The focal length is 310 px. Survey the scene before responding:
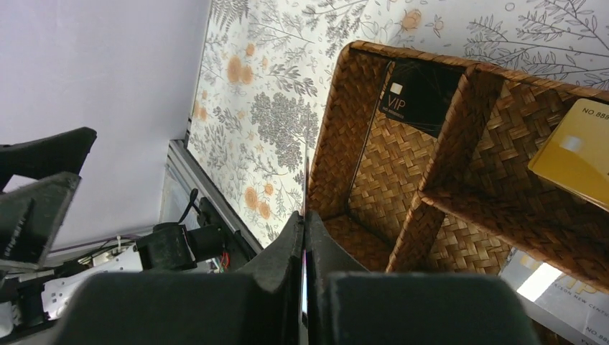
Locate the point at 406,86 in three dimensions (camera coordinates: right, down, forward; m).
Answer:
(0.092, -0.083, 0.288)

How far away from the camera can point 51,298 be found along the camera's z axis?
51.0 centimetres

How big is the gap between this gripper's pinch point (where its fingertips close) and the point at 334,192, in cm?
20.2

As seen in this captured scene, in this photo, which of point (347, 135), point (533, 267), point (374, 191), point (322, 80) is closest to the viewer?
point (533, 267)

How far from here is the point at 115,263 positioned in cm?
50.8

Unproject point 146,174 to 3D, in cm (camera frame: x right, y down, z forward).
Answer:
(-40.7, -0.5, 78.2)

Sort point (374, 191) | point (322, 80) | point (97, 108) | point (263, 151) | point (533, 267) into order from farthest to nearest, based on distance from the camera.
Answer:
point (97, 108)
point (263, 151)
point (322, 80)
point (374, 191)
point (533, 267)

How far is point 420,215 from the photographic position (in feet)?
0.823

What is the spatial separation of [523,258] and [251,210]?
397 millimetres

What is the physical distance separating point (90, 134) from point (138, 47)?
0.367m

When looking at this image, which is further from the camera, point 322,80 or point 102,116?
point 102,116

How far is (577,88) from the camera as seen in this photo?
0.158 meters

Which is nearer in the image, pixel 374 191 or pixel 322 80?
pixel 374 191

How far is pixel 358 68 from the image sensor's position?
0.287 metres

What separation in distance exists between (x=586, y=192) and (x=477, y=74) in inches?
4.07

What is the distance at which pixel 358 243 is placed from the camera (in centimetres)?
32.9

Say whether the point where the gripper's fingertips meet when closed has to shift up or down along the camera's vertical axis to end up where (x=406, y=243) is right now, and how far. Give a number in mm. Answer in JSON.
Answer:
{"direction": "down", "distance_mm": 37}

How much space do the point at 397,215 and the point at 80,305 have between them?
321mm

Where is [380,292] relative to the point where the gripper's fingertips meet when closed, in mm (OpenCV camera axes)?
(8, -6, -117)

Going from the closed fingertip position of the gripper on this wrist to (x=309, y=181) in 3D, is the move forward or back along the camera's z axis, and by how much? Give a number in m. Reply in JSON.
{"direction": "forward", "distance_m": 0.160}

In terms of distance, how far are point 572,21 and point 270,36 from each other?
0.348 metres

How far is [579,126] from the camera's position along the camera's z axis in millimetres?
196

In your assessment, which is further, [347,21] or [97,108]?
[97,108]

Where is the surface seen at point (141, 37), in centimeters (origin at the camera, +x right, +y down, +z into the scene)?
(-32.2, -27.0, 59.7)

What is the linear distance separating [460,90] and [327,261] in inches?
6.63

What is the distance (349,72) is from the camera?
0.280 meters

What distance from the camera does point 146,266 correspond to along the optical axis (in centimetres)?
50.4
